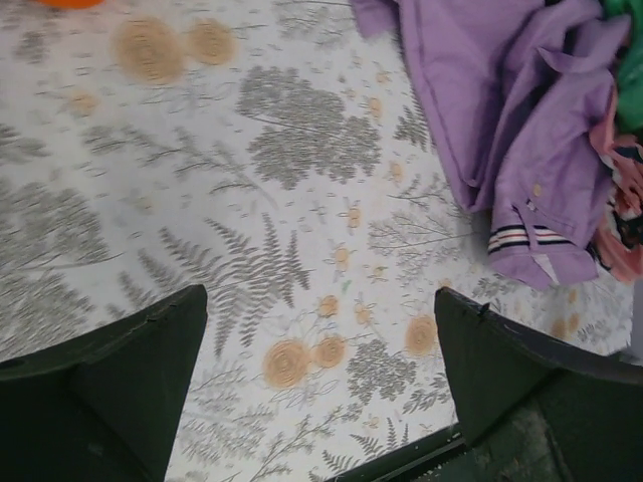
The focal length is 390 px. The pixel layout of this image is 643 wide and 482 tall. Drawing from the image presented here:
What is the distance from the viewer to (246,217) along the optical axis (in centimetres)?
28.2

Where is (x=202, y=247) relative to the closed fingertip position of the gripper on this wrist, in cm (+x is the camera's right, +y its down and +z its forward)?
(-8.0, -1.7, 11.8)

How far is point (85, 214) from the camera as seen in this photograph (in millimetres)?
230

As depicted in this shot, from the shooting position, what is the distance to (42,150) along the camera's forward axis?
0.217m

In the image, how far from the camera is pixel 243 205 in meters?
0.280

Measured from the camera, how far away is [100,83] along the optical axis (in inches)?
9.01

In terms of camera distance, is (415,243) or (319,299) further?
(415,243)

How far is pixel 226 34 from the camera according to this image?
265mm

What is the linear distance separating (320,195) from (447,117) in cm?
16.0

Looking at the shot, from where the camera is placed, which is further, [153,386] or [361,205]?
[361,205]

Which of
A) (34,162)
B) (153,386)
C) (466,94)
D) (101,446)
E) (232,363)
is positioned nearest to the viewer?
(101,446)

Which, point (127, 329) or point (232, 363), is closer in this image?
point (127, 329)

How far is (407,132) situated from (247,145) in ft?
0.508

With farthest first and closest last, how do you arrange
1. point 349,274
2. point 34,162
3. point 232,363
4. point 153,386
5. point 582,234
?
1. point 582,234
2. point 349,274
3. point 232,363
4. point 34,162
5. point 153,386

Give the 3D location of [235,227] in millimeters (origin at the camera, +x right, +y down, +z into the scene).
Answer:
(-62, -12, 279)

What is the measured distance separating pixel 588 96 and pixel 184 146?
410 mm

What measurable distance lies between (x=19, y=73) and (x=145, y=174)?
0.079 m

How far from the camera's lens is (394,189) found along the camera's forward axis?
1.157ft

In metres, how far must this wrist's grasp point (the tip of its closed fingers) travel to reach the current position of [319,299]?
0.173

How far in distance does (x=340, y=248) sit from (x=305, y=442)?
0.537 ft

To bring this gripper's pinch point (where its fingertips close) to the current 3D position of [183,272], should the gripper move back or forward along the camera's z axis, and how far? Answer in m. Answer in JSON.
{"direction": "forward", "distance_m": 0.112}

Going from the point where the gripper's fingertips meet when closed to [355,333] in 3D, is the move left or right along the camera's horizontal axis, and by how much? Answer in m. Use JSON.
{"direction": "right", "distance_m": 0.030}

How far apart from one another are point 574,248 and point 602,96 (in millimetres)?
164

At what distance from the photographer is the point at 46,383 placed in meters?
0.064

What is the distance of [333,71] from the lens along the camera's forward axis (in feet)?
1.017

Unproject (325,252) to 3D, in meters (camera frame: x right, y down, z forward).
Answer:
(0.002, 0.006, 0.319)

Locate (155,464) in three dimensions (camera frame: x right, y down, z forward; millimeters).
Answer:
(-46, 60, 105)
